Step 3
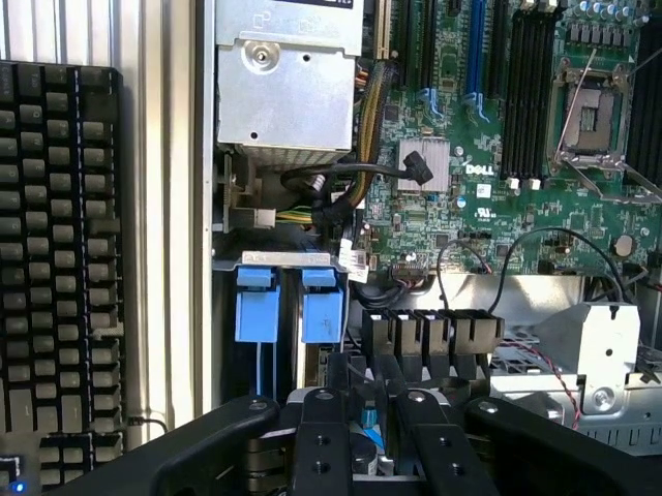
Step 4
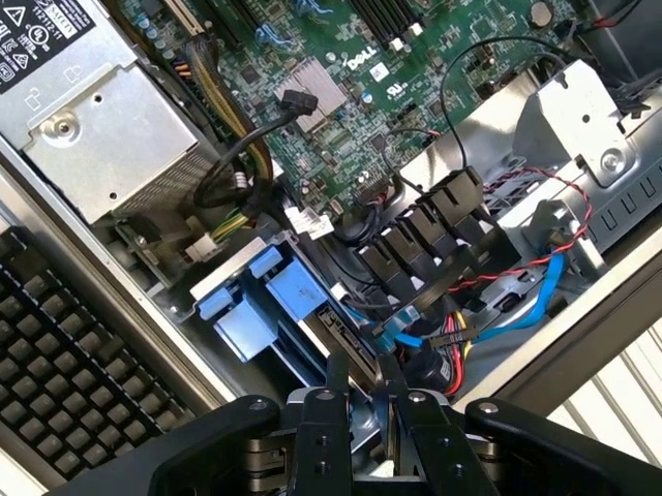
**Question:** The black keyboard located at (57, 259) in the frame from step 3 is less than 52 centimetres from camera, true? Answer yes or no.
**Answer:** Yes

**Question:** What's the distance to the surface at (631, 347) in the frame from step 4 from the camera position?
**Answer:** 42.4 centimetres

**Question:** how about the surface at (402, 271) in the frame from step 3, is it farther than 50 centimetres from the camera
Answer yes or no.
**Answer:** No

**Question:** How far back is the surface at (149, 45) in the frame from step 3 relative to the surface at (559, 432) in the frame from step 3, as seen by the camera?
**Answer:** 23.7 centimetres

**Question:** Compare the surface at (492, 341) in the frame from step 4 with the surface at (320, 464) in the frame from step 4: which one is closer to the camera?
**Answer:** The surface at (320, 464) in the frame from step 4

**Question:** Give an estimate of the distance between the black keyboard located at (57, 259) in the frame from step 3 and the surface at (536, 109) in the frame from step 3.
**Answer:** 41.5 centimetres

